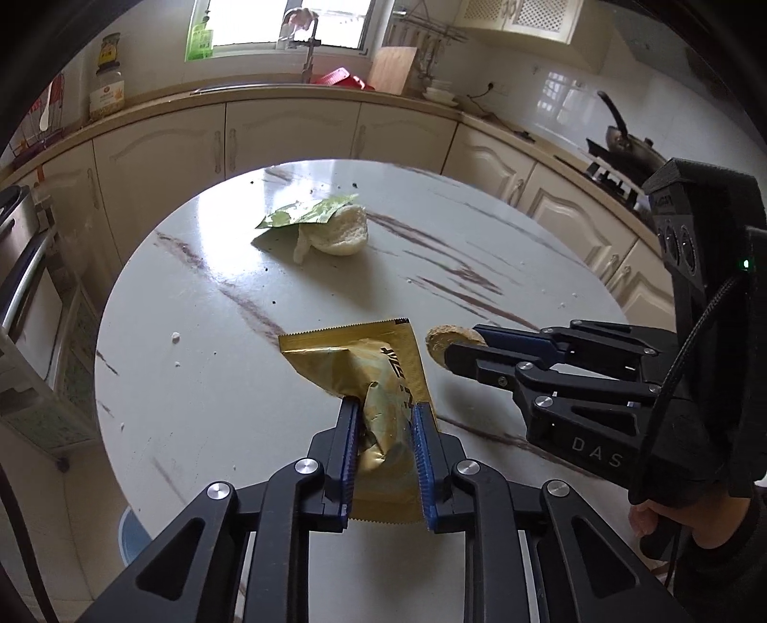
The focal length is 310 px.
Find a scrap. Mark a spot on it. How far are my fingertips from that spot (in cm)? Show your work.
Where the fingertips would meet: pixel (385, 415), depth ~ 13.1 cm
Scrap: pixel (448, 340), depth ~ 16.0 cm
Forward = object depth - fingertip depth = 16.0 - 13.1 = 2.9 cm
Right of the fingertips ~ 3.4 cm
Down from the fingertips ~ -3.2 cm
Straight-line distance = sqrt(forward**2 + right**2 + down**2) = sqrt(2.9**2 + 3.4**2 + (-3.2)**2) = 5.5 cm
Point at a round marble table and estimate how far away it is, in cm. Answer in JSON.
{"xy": [192, 384], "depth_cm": 15.1}
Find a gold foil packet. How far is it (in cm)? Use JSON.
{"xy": [369, 364], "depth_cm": 11.4}
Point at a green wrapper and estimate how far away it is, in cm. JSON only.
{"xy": [307, 213], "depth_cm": 24.4}
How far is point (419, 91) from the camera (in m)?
1.23
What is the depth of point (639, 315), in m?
0.61
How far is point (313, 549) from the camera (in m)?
0.11
